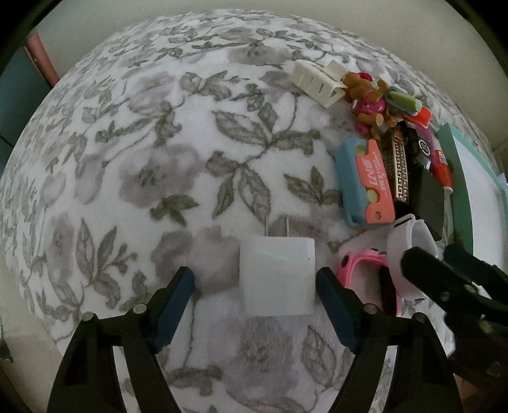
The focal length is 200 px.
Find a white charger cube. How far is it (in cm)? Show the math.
Pixel: (277, 267)
Edge pixels: (239, 276), (315, 276)
Span in pixels = 315 − 239 = 76 px
True span ≈ 4.0 cm
Distance from the camera = focal length × true span / span in pixels = 200 × 4.0 / 76 = 10.5 cm
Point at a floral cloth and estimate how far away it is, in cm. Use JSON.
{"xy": [178, 141], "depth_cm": 14.5}
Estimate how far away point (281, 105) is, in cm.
15.9
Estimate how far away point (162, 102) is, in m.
0.159
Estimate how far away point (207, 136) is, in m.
0.147
